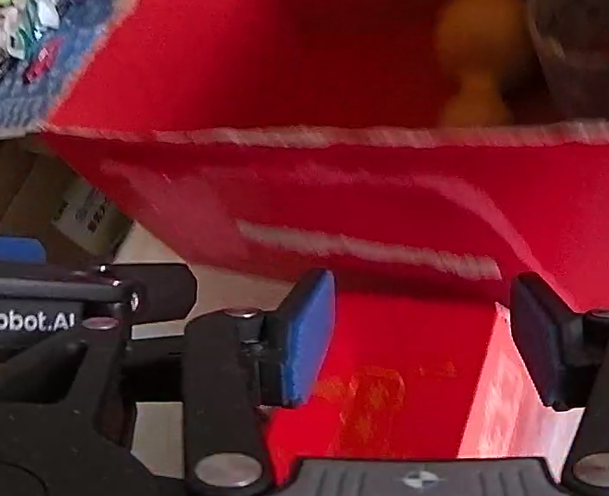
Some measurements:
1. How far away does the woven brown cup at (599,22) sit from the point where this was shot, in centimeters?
roughly 28.5 centimeters
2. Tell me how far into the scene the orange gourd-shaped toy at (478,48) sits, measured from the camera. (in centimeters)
roughly 29.2 centimeters
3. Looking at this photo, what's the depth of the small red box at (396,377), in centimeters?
roughly 22.9 centimeters
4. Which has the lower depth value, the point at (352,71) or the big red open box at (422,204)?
the big red open box at (422,204)
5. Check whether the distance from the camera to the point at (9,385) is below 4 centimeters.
no
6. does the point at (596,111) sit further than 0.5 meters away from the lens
no
